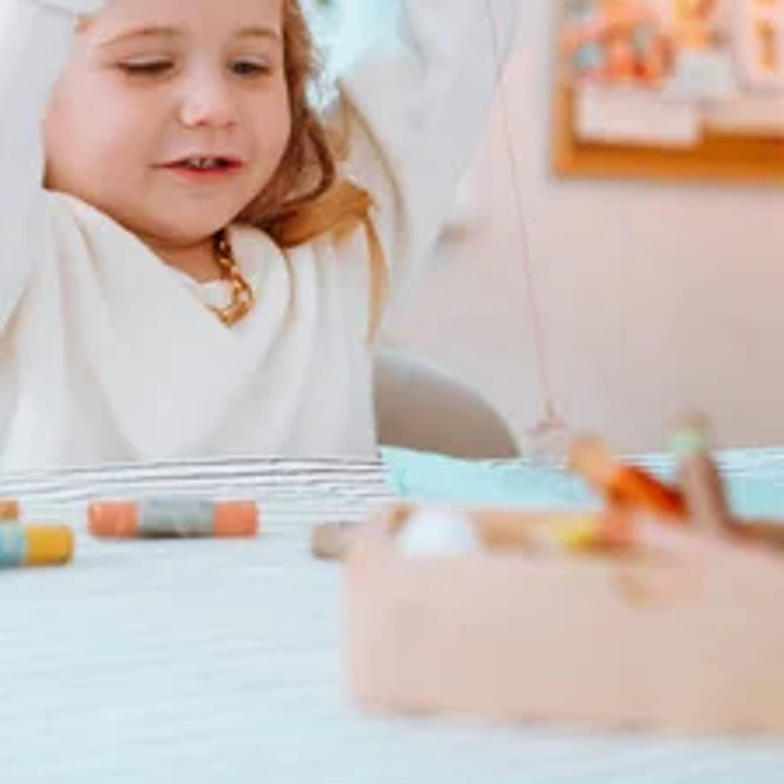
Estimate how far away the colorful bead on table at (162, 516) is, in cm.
65.6
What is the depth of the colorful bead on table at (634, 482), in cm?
46.6
